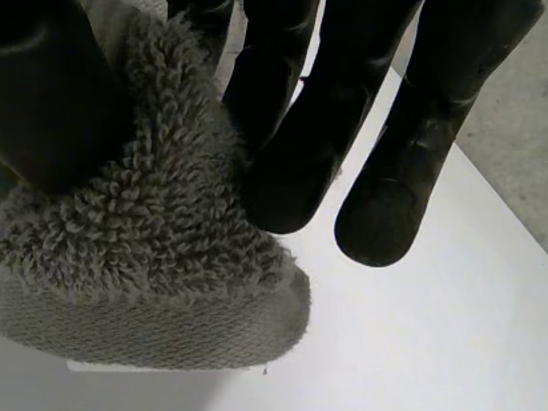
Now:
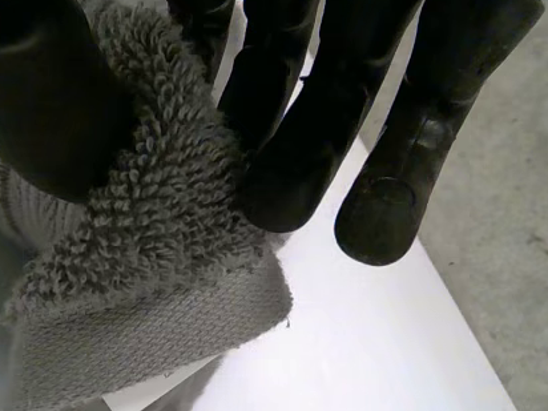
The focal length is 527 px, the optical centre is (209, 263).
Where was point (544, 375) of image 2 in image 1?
out of view
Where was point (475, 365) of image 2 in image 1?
[508, 224]
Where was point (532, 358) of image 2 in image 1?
out of view
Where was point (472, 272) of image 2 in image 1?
[492, 138]
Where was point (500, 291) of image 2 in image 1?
[523, 151]
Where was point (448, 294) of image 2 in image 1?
[472, 164]
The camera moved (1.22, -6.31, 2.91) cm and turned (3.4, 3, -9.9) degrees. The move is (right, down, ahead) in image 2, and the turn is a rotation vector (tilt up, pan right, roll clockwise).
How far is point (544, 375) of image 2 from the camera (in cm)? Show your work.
Same point in image 1: out of view, so can't triangulate
Depth ~ 58.5 cm
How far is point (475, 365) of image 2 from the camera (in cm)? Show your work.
Same point in image 1: (508, 224)
Lens distortion: small
Corrected for the turn = (508, 224) rotated by (-3.4, -3, 9.9) degrees = (472, 304)
Parallax in y = 304 - 365 = -61 px
Pixels from centre = 304 - 263 = 41 px
Depth = (focal length * move down - pixels from centre * move ahead) / parallax = (527 * (-6.31) - 41 * 2.91) / (-61) = (-3325.37 - 119.31) / (-61) = -3444.68 / (-61) = 56.5 cm
